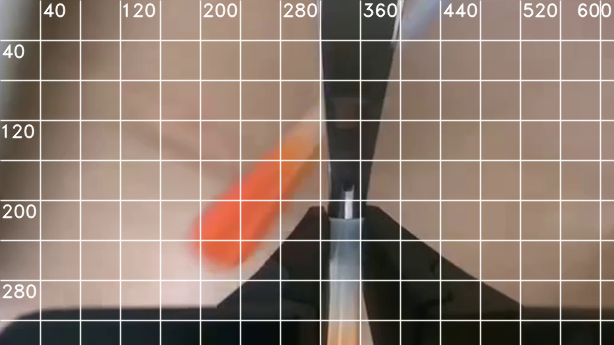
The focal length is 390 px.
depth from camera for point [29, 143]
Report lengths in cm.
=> 12.8 cm
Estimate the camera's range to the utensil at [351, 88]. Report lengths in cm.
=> 8.4 cm
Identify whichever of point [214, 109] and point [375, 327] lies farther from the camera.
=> point [214, 109]
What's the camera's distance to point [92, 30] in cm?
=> 11.0 cm
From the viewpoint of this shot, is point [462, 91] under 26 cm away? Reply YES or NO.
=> YES
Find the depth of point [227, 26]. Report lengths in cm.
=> 10.6 cm
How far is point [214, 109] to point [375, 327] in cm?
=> 7.5 cm
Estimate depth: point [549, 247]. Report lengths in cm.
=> 12.5 cm
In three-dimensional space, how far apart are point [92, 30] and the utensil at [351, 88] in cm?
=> 7.9 cm
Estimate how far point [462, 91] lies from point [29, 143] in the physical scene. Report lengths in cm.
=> 13.7 cm
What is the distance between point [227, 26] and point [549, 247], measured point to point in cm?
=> 12.2 cm
